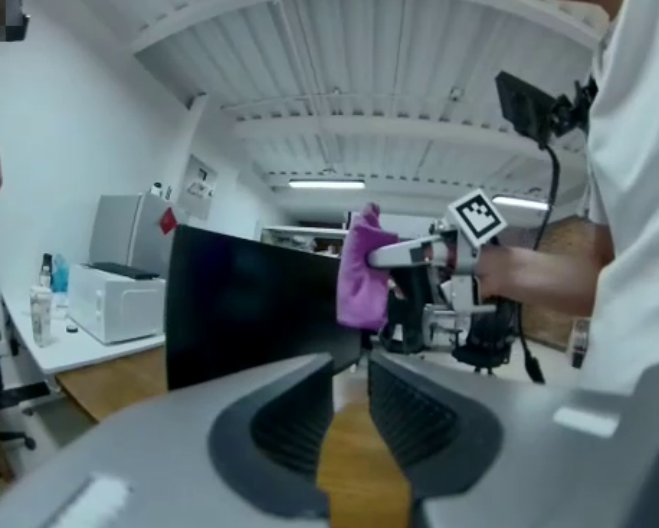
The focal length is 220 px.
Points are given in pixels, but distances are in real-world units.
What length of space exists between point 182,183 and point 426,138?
242.1 centimetres

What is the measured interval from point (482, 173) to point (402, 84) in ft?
6.583

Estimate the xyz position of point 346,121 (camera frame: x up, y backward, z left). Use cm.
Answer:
(147.3, -198.8, -16.5)

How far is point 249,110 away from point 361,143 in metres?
1.399

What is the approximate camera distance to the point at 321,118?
2032 mm

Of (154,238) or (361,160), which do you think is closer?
(154,238)

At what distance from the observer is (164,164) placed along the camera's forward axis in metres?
1.647

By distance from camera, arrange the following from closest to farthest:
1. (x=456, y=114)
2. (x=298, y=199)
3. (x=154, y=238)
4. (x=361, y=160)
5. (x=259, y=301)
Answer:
(x=259, y=301) < (x=154, y=238) < (x=456, y=114) < (x=361, y=160) < (x=298, y=199)

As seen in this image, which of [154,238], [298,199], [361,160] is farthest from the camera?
[298,199]

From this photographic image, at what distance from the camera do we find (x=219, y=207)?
2.289 m

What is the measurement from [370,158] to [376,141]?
43.4 centimetres

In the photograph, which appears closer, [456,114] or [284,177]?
[456,114]

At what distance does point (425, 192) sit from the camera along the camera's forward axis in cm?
331.0

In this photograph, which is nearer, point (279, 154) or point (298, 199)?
point (279, 154)

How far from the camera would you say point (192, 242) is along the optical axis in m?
0.296

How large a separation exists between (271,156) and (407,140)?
195.4 centimetres

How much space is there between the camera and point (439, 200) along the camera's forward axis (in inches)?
133.62

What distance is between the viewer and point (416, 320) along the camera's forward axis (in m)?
1.970

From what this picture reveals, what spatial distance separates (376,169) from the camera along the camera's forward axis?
3121 millimetres

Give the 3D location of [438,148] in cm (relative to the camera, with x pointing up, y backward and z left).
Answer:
(142.5, -232.4, -135.0)

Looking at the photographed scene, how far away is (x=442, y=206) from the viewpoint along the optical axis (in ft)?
11.114

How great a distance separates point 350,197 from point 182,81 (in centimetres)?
288.2

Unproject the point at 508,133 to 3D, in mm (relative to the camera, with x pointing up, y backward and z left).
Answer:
(1388, -1694, -1926)
